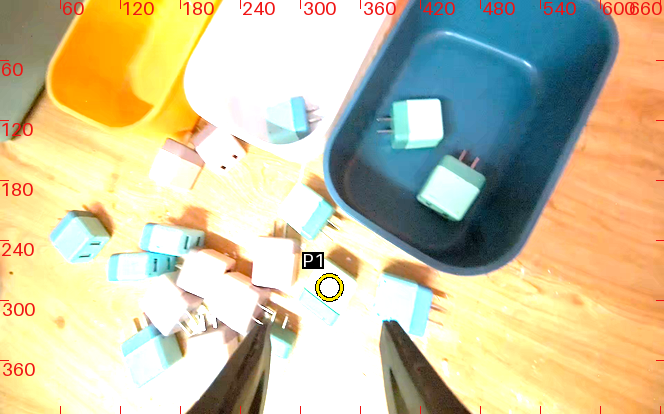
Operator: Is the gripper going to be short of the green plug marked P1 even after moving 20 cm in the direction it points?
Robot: No
